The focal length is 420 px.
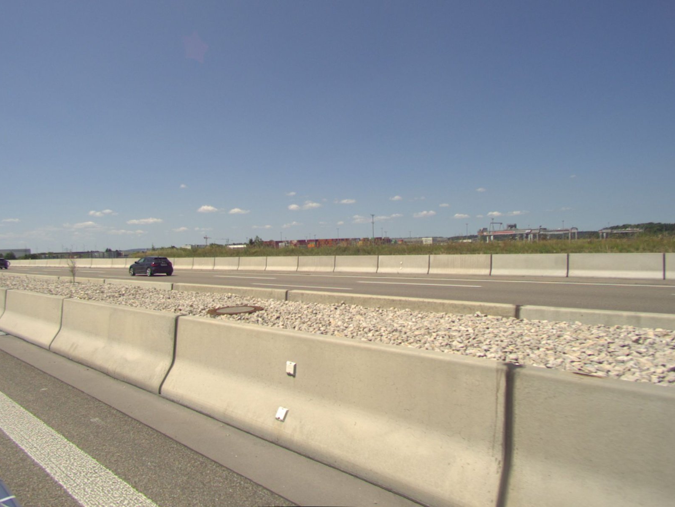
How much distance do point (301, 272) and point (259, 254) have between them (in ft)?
31.8

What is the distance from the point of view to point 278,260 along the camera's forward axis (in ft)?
108

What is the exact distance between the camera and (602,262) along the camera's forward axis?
20045 millimetres

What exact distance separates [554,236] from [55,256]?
72.5 metres

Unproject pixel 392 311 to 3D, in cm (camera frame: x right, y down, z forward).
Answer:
(68, 71, 537)

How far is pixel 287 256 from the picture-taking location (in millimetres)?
36626

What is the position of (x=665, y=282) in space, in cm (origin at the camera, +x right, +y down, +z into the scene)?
(1304, 112, 1783)

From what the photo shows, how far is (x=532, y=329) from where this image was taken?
3996 millimetres

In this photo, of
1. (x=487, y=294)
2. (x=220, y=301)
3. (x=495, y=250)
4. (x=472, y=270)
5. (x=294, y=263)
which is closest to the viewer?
(x=220, y=301)

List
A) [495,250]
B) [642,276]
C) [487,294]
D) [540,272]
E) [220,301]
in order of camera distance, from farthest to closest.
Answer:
[495,250] → [540,272] → [642,276] → [487,294] → [220,301]

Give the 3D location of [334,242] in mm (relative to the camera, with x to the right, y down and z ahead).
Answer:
(-284, -861, 34482)

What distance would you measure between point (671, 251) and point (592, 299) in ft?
40.0

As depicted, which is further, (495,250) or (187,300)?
(495,250)

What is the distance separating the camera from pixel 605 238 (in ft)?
76.7

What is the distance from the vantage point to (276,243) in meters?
39.1

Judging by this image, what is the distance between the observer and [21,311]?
800cm

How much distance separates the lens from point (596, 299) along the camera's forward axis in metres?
12.3

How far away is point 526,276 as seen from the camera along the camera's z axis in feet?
71.0

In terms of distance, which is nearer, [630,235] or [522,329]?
[522,329]

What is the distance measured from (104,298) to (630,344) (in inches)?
307

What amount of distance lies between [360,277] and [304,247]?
1338 centimetres

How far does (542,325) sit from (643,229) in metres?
22.8

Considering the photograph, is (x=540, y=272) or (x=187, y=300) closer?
(x=187, y=300)
